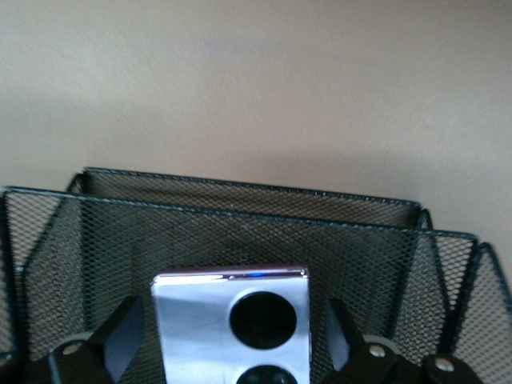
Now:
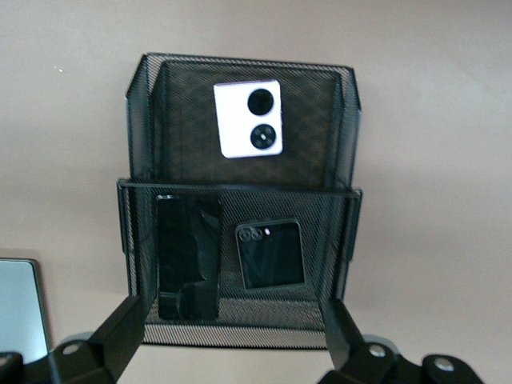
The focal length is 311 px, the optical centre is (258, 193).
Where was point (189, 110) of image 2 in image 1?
[131, 258]
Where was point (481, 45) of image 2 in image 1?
out of view
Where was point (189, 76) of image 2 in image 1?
[131, 199]
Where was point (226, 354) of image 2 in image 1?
out of view
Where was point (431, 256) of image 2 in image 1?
out of view
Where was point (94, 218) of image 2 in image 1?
out of view
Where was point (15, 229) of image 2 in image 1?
out of view
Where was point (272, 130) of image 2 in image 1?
[287, 376]
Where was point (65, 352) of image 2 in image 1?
on the gripper
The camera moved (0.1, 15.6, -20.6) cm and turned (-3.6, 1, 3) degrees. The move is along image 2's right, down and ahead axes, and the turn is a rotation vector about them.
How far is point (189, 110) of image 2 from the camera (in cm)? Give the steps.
Same point in image 1: (131, 258)
Lens distortion: small
Corrected for the turn = (131, 258) rotated by (3.6, -1, -3) degrees = (129, 245)
Shift in y = 245 − 110 = 135 px
Pixels from centre = 245 − 193 = 52 px
Depth = (focal length × move down − pixels from centre × move ahead) / shift = (311 × 15.6 − 52 × (-20.6)) / 135 = (4851.6 − (-1071.2)) / 135 = 5922.8 / 135 = 43.9 cm
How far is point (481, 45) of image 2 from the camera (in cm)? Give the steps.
Same point in image 1: out of view, so can't triangulate
Depth ≈ 42.1 cm
